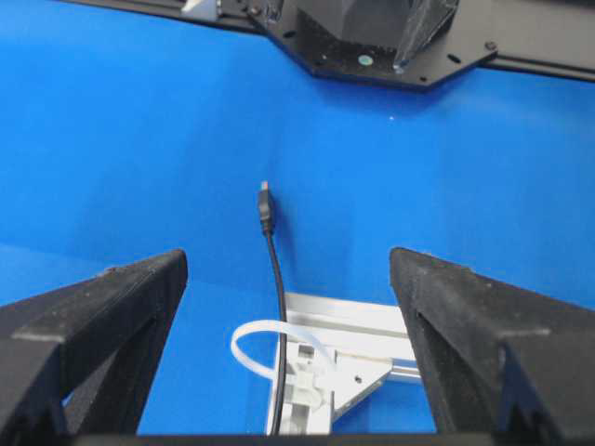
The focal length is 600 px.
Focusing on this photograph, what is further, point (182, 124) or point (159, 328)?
point (182, 124)

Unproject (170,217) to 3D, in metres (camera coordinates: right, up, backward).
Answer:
(-0.070, 0.008, -0.344)

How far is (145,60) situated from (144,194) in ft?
0.38

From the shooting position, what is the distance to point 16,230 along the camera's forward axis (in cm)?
33.2

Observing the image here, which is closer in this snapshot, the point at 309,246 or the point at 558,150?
the point at 309,246

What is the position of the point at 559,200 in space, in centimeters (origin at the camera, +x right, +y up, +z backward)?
(16.3, 1.9, -37.2)

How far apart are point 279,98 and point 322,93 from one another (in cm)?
3.0

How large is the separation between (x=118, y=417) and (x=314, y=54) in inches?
13.26

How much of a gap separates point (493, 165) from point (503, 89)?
0.247ft

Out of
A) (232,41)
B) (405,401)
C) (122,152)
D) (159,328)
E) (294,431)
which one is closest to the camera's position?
(159,328)

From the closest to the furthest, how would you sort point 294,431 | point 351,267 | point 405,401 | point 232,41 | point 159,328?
point 159,328 < point 294,431 < point 405,401 < point 351,267 < point 232,41

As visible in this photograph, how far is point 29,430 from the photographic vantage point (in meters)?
0.08

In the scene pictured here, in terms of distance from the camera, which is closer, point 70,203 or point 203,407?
point 203,407

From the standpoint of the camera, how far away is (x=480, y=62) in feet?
1.41

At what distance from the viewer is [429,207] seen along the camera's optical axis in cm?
36.1

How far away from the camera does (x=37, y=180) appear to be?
35.3cm

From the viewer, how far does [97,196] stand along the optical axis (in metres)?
0.35

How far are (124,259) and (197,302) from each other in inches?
1.89

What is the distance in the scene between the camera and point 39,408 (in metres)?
0.08

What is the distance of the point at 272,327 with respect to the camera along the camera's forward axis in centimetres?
23.0

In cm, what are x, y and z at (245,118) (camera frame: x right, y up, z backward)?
(-3.1, 7.3, -39.2)

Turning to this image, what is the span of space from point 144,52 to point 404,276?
0.34 meters

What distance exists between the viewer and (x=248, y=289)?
322 millimetres
